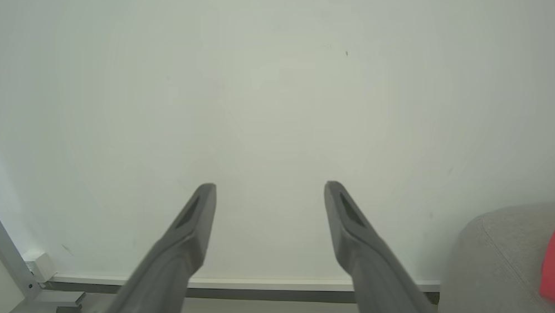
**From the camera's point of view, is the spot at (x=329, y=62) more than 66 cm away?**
no

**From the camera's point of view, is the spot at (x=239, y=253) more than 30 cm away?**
yes

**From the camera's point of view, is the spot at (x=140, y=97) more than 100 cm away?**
no

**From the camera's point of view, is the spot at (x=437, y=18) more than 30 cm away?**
yes

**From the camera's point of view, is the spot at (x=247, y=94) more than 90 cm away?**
no

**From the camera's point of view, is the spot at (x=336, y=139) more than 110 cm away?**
no

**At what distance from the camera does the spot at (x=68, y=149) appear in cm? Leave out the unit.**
66.3

